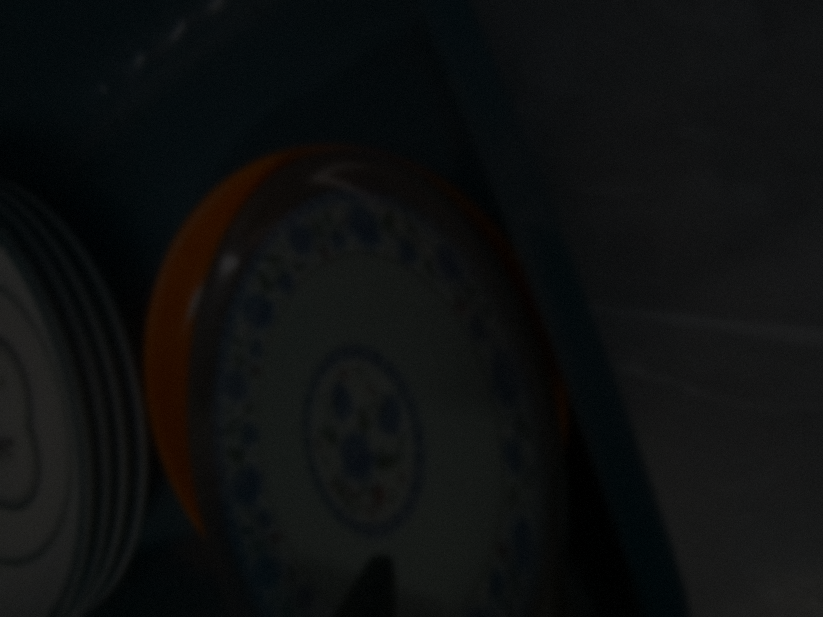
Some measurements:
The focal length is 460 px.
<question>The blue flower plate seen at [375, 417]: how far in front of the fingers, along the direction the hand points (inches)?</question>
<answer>1.9 inches</answer>
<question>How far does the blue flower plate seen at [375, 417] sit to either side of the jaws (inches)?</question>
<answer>1.1 inches to the left</answer>
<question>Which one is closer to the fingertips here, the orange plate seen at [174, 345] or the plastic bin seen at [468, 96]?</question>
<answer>the plastic bin</answer>
